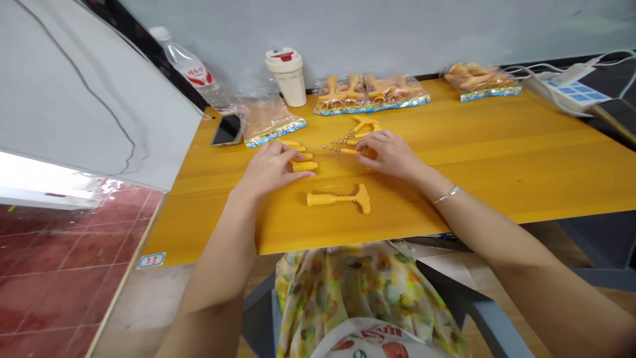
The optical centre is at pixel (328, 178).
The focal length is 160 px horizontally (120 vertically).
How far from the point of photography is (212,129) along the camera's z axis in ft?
1.475

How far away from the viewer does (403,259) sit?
38.3 centimetres

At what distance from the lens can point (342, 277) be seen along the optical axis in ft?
1.161

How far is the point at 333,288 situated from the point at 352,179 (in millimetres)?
310

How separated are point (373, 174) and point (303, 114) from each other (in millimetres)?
328

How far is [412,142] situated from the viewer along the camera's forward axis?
1.223 feet

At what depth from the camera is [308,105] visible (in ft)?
1.629

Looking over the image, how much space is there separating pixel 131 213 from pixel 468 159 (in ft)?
7.888

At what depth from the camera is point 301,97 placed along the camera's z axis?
0.455m

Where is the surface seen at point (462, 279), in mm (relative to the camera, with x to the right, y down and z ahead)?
(687, 682, 800)

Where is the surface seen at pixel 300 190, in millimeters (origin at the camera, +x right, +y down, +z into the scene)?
(-57, 36, 328)

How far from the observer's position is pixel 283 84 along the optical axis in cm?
40.6

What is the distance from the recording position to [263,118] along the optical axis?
39.8 centimetres

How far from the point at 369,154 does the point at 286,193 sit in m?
0.198

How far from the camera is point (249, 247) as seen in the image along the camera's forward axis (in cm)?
25.2

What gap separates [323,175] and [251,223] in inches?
7.08

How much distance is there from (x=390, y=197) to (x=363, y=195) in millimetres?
57

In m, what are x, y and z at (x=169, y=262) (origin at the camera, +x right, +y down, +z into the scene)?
(-0.308, 0.217, 0.306)
